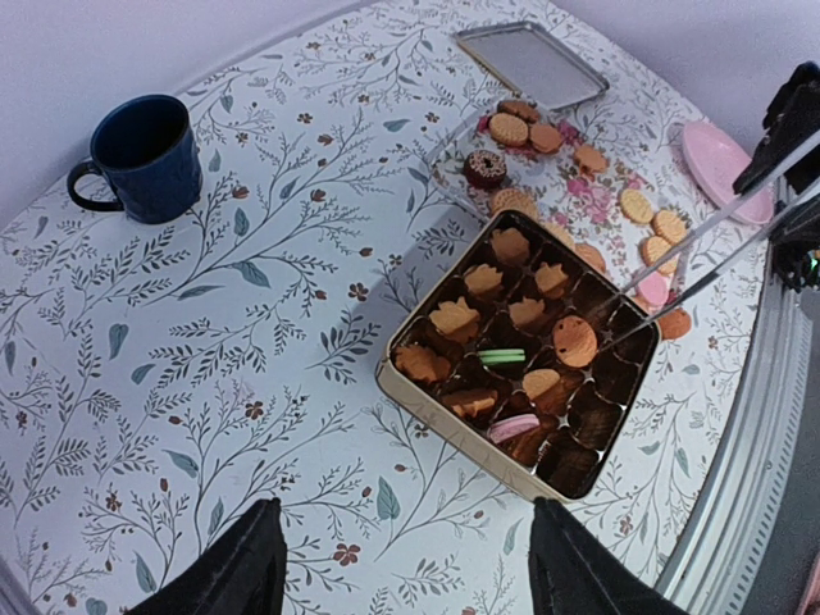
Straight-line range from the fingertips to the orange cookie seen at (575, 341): 262 mm.
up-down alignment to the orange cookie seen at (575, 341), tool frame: Down: 78 mm.
